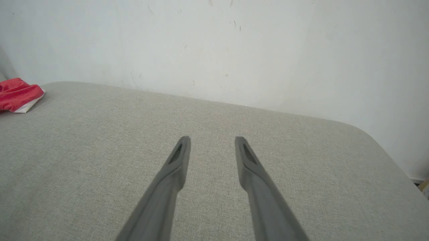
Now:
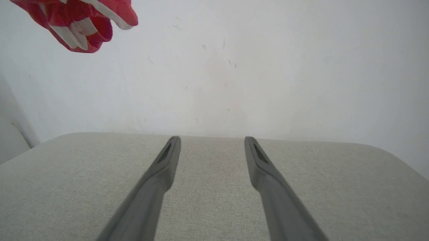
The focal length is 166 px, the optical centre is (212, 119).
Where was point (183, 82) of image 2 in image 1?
[183, 39]
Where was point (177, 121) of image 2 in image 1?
[173, 80]
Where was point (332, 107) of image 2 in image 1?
[325, 84]
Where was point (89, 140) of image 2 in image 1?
[83, 89]
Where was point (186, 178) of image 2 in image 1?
[183, 132]
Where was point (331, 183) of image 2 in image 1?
[311, 149]
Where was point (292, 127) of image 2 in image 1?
[284, 99]
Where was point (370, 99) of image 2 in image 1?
[361, 82]
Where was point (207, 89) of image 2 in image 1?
[207, 50]
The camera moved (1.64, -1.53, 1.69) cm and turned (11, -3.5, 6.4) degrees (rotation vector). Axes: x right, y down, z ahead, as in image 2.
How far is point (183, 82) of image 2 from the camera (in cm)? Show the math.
Same point in image 1: (183, 39)
Lens distortion: small
Without the rotation = (183, 39) rotated by (-11, 3.5, -6.4) degrees = (189, 79)
Parallax in x = 189 − 183 = 6 px, too small to triangulate
Depth by eye ≈ 58.6 cm
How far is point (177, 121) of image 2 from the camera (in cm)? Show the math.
Same point in image 1: (173, 80)
Lens distortion: small
Without the rotation = (173, 80) rotated by (-11, 3.5, -6.4) degrees = (182, 117)
Parallax in x = 182 − 177 = 5 px, too small to triangulate
Depth by eye ≈ 66.1 cm
